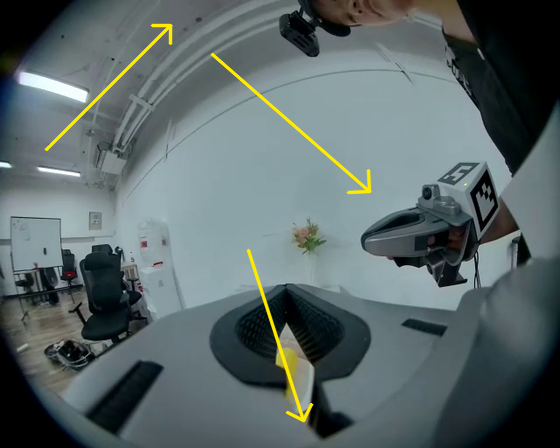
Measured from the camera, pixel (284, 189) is 72 cm away.
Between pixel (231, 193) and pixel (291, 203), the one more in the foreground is pixel (291, 203).
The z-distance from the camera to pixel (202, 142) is 93 cm.
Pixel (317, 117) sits 65 cm from the camera.
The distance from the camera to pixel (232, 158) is 83 cm.
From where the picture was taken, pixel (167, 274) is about 112 cm away.
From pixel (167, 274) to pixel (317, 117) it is 191 cm.
